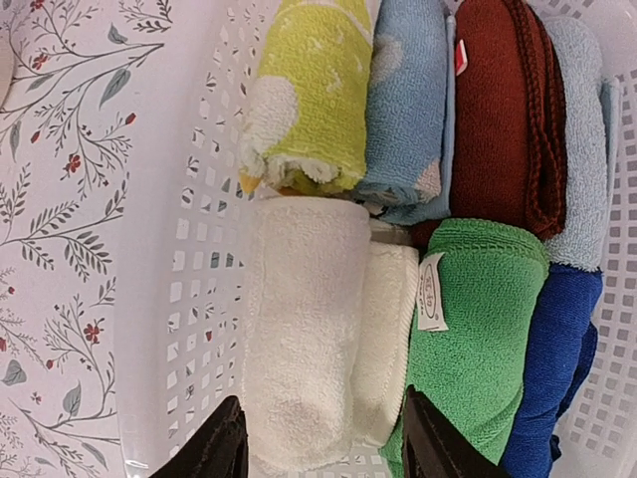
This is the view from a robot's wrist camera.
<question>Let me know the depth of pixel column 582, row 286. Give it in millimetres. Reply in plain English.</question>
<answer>Along the camera's viewing axis, pixel column 582, row 286 is 141 millimetres out.</answer>
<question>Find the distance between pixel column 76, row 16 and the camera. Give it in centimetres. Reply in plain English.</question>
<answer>The estimated depth of pixel column 76, row 16 from the camera is 18.3 centimetres.</answer>
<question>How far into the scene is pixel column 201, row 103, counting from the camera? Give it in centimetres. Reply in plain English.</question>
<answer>In this image, the depth of pixel column 201, row 103 is roughly 10.2 centimetres.</answer>
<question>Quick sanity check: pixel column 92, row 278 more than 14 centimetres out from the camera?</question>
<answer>yep</answer>
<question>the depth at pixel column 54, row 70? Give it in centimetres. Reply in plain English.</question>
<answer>Relative to the camera, pixel column 54, row 70 sits at a depth of 18.1 centimetres.</answer>
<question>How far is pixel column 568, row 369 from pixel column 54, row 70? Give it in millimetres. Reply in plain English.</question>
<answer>The segment joining pixel column 568, row 369 and pixel column 54, row 70 has a length of 394 millimetres.</answer>
